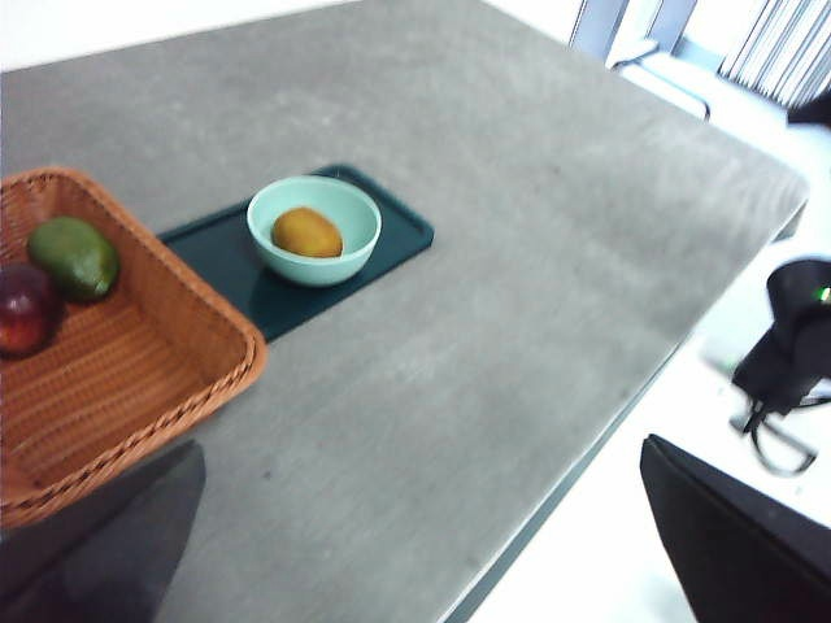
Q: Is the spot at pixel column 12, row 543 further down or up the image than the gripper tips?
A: down
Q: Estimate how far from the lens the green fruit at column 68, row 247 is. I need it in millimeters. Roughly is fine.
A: about 457 mm
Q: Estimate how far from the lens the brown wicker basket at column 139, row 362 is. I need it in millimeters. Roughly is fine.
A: about 462 mm
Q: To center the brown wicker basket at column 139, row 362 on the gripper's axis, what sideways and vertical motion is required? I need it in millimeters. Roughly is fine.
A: left 224 mm; down 128 mm
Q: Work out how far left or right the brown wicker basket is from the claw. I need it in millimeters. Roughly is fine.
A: left 224 mm
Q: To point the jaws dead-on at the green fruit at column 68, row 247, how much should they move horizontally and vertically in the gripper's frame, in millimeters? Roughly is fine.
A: left 277 mm; down 42 mm
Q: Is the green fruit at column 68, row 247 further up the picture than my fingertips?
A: yes
